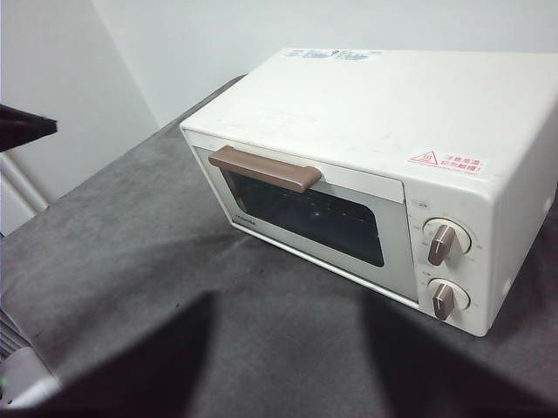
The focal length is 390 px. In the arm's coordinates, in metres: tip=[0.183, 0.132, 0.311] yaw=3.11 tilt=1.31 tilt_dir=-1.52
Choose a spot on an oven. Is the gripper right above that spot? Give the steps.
Oven: pixel (392, 104)
Spot straight below the gripper: below the image
Offset right in the image ≈ 0.080 m
Offset up in the image ≈ 0.275 m
Image right, in the arm's axes = (cos(yaw), sin(yaw)) = (cos(3.11), sin(3.11)) = (-1.000, 0.032)
Image up, in the arm's axes = (-sin(yaw), cos(yaw)) = (-0.032, -1.000)
Move = offset right × image right + offset up × image up = 0.080 × (-1.000, 0.032) + 0.275 × (-0.032, -1.000) = (-0.089, -0.272) m
Goal = tip + move = (0.183, 0.132) + (-0.089, -0.272) = (0.094, -0.140) m
Distance to move = √((-0.089)² + (-0.272)²) = 0.286 m
Lined up (within 0.02 m)? 0.286 ≥ 0.02, so no
